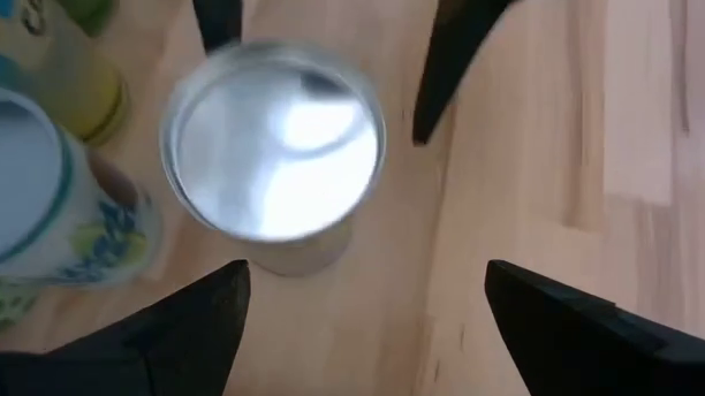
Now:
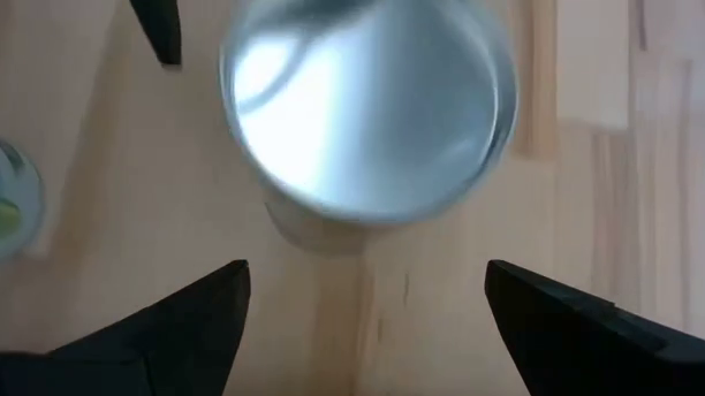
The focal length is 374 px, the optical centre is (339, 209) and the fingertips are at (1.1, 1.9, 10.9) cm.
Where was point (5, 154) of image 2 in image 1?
[143, 196]
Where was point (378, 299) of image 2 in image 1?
[436, 342]
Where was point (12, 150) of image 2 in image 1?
[146, 193]
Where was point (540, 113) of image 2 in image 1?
[588, 187]
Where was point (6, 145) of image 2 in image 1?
[143, 189]
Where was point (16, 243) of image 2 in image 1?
[137, 269]
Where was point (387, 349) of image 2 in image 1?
[442, 386]
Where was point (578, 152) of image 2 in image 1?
[623, 223]
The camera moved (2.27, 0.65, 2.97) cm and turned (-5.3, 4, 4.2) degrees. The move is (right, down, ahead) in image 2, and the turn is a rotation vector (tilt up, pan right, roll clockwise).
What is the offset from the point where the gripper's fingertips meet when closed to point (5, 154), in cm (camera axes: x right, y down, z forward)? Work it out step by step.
Same point in image 1: (143, 196)
Lens distortion: small
Corrected for the turn = (143, 196) rotated by (5.3, -4, -4.2) degrees = (105, 176)
Shift in x = 105 - 5 = 100 px
Pixels from centre = 105 - 339 = -234 px
Depth = (focal length × move right - pixels from centre × move ahead) / shift = (374 × 2.27 - (-234) × 2.97) / 100 = (848.98 - (-694.98)) / 100 = 1543.96 / 100 = 15.4 cm
Right of the camera ≈ -13.9 cm
Down from the camera ≈ -2.3 cm
From the fingertips = (right, down, depth) - fingertips = (-13.9, -2.3, 15.4) - (1.1, 1.9, 10.9) = (-15.0, -4.2, 4.5) cm
If I closed now, would that point be between the fingertips? no
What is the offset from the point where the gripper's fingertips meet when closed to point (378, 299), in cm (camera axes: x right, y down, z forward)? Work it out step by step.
Same point in image 1: (436, 342)
Lens distortion: small
Corrected for the turn = (436, 342) rotated by (5.3, -4, -4.2) degrees = (414, 296)
Shift in x = 414 - 378 = 36 px
Pixels from centre = 414 - 339 = 75 px
Depth = (focal length × move right - pixels from centre × move ahead) / shift = (374 × 2.27 - 75 × 2.97) / 36 = (848.98 - 222.75) / 36 = 626.23 / 36 = 17.4 cm
Right of the camera = (x - centre x) × depth / focal length = (378 - 339) × 17.4 / 374 = 1.8 cm
Down from the camera = (y - centre y) × depth / focal length = (299 - 209) × 17.4 / 374 = 4.2 cm
From the fingertips = (right, down, depth) - fingertips = (1.8, 4.2, 17.4) - (1.1, 1.9, 10.9) = (0.7, 2.3, 6.5) cm
If I closed now, would that point be between the fingertips? no
